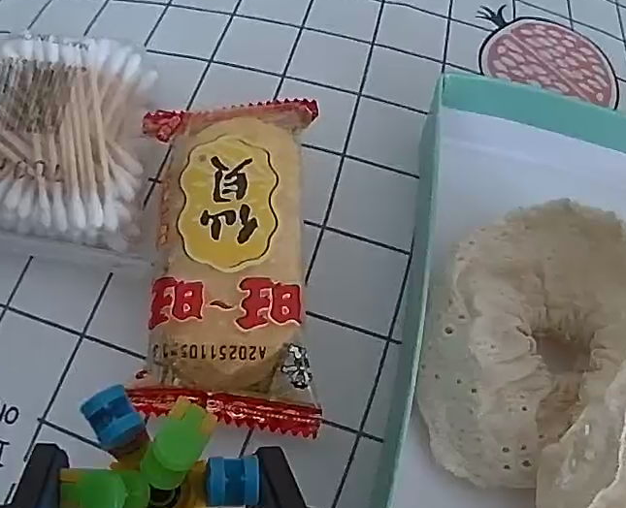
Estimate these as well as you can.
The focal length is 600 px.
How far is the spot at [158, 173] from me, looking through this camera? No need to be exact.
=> 19 centimetres
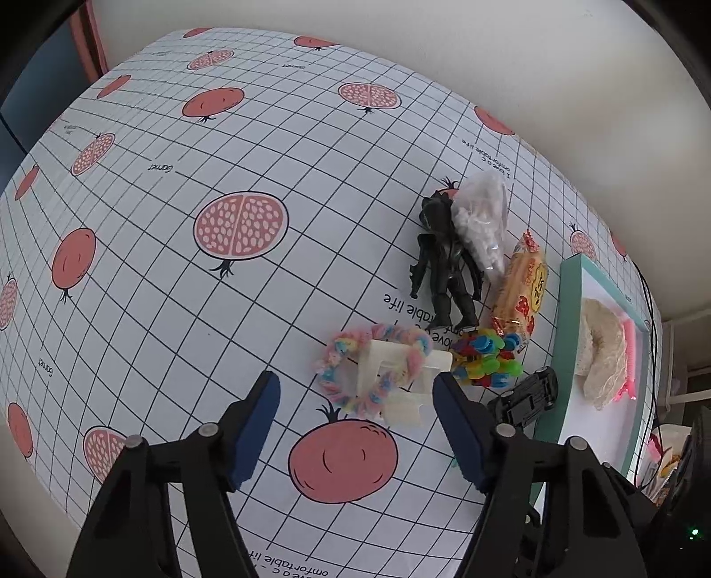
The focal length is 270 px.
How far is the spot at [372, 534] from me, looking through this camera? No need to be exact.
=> 14 centimetres
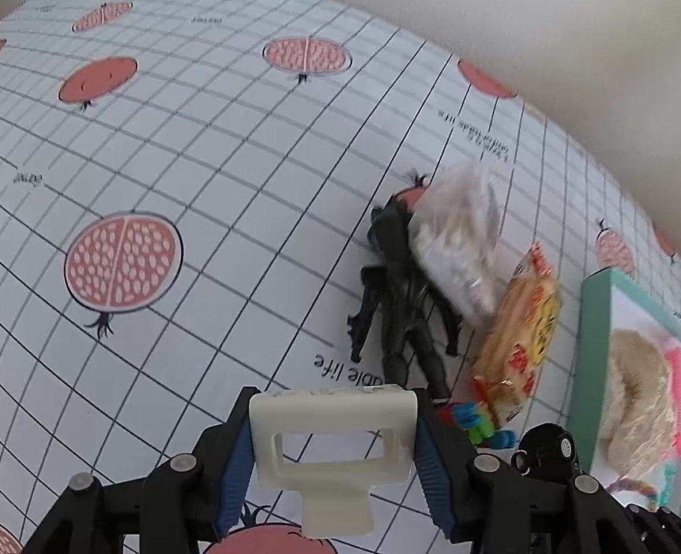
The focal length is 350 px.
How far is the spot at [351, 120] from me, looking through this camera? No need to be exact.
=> 24 centimetres
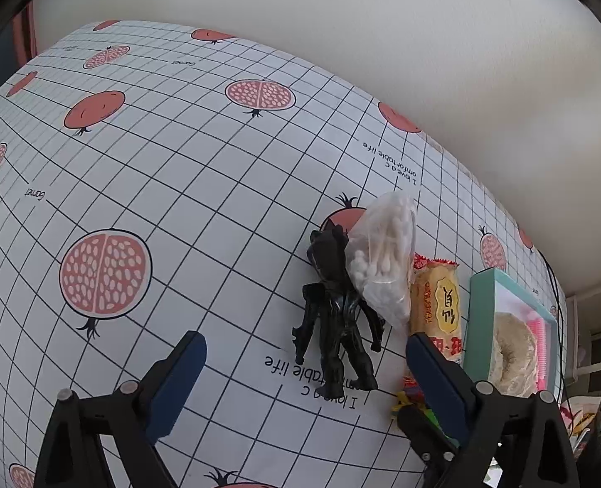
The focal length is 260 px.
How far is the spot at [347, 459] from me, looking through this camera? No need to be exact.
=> 12 centimetres
